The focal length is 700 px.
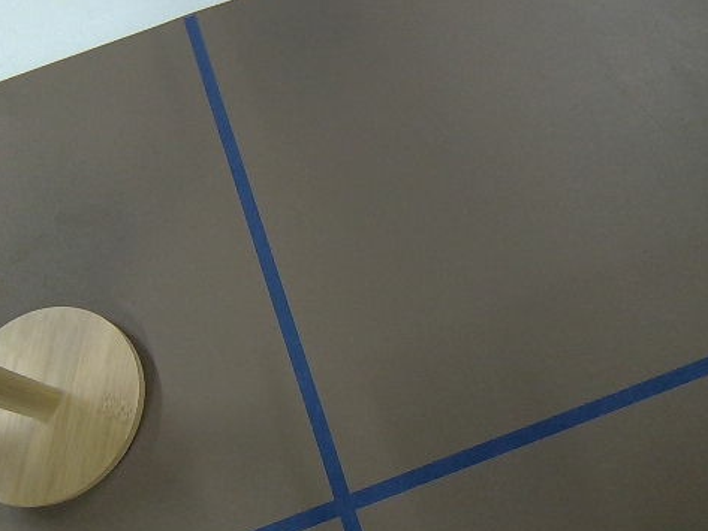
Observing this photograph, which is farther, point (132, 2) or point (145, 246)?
point (132, 2)

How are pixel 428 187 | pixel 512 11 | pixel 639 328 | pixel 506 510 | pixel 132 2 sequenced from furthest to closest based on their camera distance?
pixel 132 2
pixel 512 11
pixel 428 187
pixel 639 328
pixel 506 510

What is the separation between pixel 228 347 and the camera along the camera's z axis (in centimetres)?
46.1

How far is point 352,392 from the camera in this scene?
17.33 inches

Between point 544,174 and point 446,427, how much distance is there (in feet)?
0.611

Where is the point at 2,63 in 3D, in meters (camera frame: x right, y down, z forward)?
(-0.291, -0.168, 0.590)

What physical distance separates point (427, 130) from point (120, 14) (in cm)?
29.0

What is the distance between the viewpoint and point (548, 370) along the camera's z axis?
0.430m

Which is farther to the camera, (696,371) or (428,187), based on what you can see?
(428,187)

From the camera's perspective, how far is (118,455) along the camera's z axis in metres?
0.435

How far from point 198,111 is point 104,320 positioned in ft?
0.567

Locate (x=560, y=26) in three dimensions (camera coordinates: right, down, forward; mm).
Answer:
(155, -179, 520)

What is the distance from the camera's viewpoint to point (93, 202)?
20.22 inches

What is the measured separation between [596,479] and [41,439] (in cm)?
34.1

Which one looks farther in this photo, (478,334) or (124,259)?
(124,259)

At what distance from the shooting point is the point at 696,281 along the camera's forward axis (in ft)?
1.436

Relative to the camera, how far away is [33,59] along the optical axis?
0.586 metres

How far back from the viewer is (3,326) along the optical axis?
1.559 feet

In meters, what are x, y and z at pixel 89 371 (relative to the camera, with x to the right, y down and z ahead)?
(-0.171, 0.069, 0.455)

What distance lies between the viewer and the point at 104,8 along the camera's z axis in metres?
0.604

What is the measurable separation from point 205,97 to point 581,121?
0.912 feet

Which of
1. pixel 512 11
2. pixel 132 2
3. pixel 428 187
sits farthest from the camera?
pixel 132 2

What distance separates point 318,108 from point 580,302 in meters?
0.235
